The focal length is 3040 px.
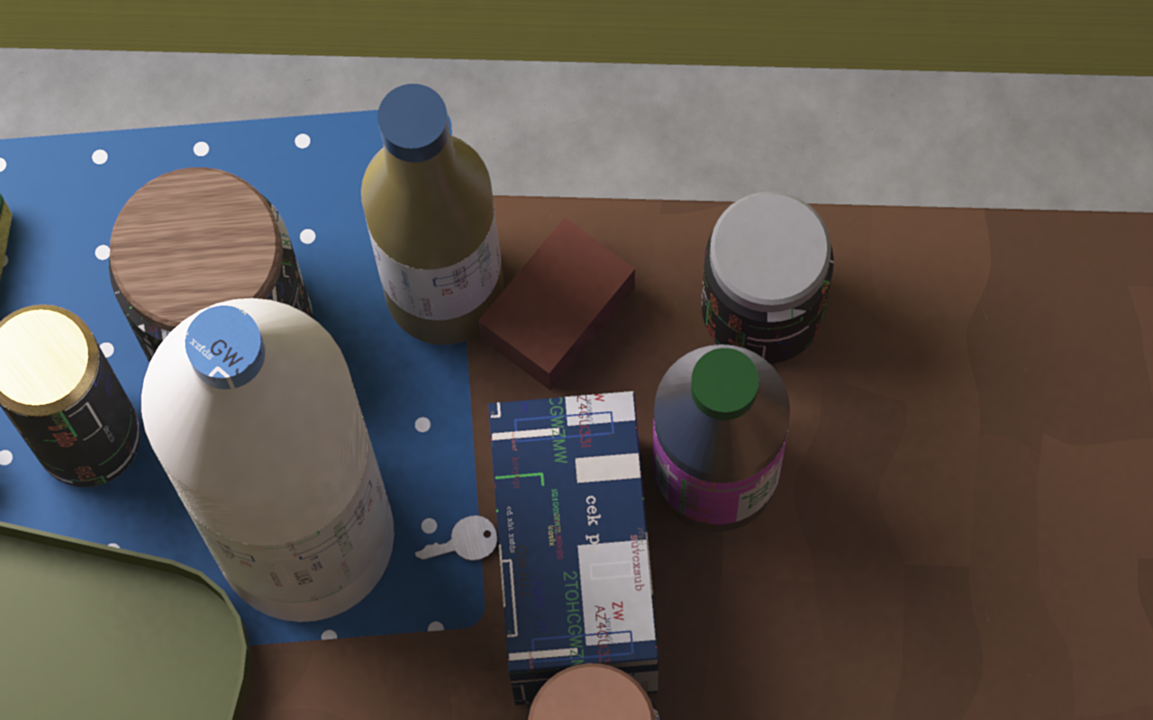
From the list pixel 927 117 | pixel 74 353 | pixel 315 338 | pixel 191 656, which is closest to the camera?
pixel 315 338

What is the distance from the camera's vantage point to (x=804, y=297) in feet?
4.689

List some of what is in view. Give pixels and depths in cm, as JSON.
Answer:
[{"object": "can", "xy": [65, 397], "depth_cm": 137.4}]

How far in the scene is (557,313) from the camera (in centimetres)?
149.1

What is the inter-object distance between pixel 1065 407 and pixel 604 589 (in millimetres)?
266

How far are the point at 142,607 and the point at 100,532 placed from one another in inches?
1.76

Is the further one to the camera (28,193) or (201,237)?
(28,193)

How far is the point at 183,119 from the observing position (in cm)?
226.2

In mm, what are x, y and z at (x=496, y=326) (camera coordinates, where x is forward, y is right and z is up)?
(1490, -39, 17)

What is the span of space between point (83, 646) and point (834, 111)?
94.9cm

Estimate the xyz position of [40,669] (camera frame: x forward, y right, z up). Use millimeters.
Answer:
(1469, -259, -150)

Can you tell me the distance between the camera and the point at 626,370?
4.963 ft

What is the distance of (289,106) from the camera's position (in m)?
2.263

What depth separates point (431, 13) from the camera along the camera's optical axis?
7.197 feet

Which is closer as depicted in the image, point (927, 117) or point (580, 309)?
point (580, 309)

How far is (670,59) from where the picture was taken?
7.412 feet

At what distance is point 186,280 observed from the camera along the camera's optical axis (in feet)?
4.589

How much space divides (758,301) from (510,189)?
0.833 m
